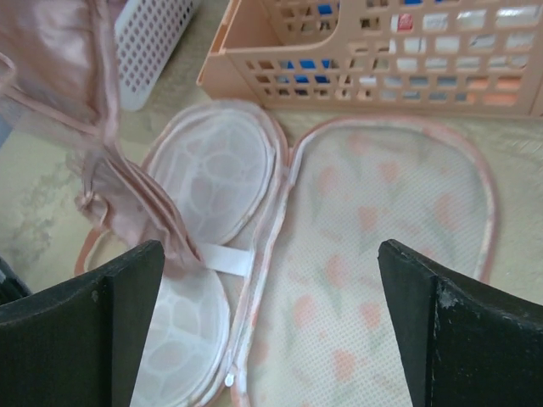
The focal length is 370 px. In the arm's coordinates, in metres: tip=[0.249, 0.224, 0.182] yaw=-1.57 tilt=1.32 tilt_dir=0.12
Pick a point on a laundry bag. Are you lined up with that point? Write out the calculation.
Laundry bag: at (271, 328)
Spot straight below the gripper: (361, 305)
Error right in the image: about -0.079 m
Error up in the image: about -0.015 m
Image right, in the arm's axes = (cos(yaw), sin(yaw)) = (cos(-1.57), sin(-1.57)) = (0.001, -1.000)
Image up, in the arm's axes = (-sin(yaw), cos(yaw)) = (1.000, 0.001)
Move = error right * image right + error up * image up = -0.079 * (0.001, -1.000) + (-0.015) * (1.000, 0.001) = (-0.015, 0.079) m
Goal = tip + move = (0.249, 0.224) + (-0.015, 0.079) = (0.234, 0.303) m
Length of the move = sqrt((-0.015)^2 + 0.079^2) = 0.080 m
Lined up (within 0.02 m)? 0.080 >= 0.02, so no
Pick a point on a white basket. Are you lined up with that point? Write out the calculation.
White basket: at (153, 20)
Spot straight below the gripper: (361, 305)
Error right in the image: about -0.200 m
Error up in the image: about 0.335 m
Image right, in the arm's axes = (cos(yaw), sin(yaw)) = (cos(-1.57), sin(-1.57)) = (0.001, -1.000)
Image up, in the arm's axes = (-sin(yaw), cos(yaw)) = (1.000, 0.001)
Move = error right * image right + error up * image up = -0.200 * (0.001, -1.000) + 0.335 * (1.000, 0.001) = (0.335, 0.200) m
Goal = tip + move = (0.249, 0.224) + (0.335, 0.200) = (0.584, 0.424) m
Length of the move = sqrt(0.335^2 + 0.200^2) = 0.390 m
Lined up (within 0.02 m)? 0.390 >= 0.02, so no
